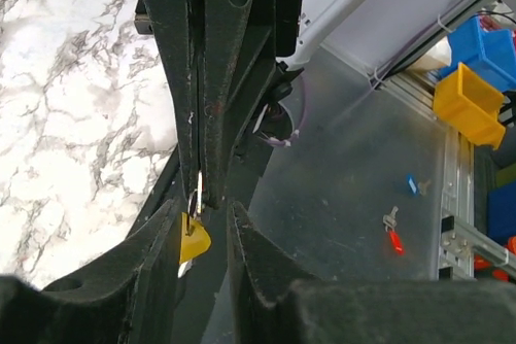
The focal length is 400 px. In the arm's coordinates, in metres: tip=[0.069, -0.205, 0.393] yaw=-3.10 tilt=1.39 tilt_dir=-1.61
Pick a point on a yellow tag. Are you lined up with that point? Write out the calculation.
Yellow tag: at (196, 241)
Spot straight below the gripper: (79, 322)
Gap right in the picture ≈ 0.007 m
Gap up in the picture ≈ -0.004 m
Picture right, in the arm's axes = (cos(yaw), sin(yaw)) = (cos(-3.10), sin(-3.10)) = (-0.999, -0.042)
Picture up, in the arm's axes = (-sin(yaw), cos(yaw)) = (0.042, -0.999)
Move = gap right × picture right + gap up × picture up = 0.007 × (-0.999, -0.042) + (-0.004) × (0.042, -0.999) = (-0.007, 0.004) m
Goal = tip + move = (0.069, -0.205) + (-0.007, 0.004) = (0.062, -0.201) m
Length of the move = √((-0.007)² + 0.004²) = 0.008 m
Lined up (within 0.02 m)? 0.008 < 0.02, so yes
